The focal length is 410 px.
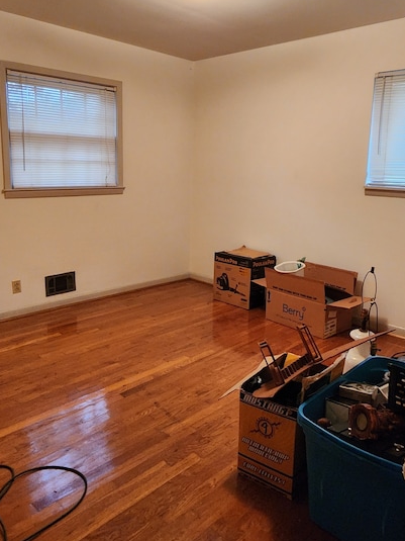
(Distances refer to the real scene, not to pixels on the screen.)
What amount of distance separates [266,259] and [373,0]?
7.61 ft

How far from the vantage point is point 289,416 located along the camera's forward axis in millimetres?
1662

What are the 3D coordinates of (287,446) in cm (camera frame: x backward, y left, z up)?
(-171, -35, -70)

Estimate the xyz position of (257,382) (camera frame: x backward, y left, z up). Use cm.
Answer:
(-189, -25, -50)

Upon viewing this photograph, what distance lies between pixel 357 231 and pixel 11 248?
9.77 feet

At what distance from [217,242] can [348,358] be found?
2521 mm

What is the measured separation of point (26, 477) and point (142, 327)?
1699mm

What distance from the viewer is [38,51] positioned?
11.0 feet

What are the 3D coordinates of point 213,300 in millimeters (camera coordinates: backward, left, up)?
(-4267, -123, -295)

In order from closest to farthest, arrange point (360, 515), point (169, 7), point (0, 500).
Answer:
point (360, 515) → point (0, 500) → point (169, 7)

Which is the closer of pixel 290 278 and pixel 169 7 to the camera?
pixel 169 7

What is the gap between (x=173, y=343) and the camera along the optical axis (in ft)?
10.5

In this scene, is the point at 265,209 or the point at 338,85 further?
the point at 265,209

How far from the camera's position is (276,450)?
1.75 metres

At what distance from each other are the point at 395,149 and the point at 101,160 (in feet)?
8.79

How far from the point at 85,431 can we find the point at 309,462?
1176 mm

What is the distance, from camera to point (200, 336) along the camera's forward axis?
333cm

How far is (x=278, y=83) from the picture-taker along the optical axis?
3.76 metres

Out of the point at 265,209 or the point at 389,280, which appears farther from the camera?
the point at 265,209

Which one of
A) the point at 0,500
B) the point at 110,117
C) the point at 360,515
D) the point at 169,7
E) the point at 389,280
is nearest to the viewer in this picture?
the point at 360,515

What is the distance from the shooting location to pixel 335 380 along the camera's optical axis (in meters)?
1.74

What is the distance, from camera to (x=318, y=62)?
11.3 ft

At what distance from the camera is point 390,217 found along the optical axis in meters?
3.25
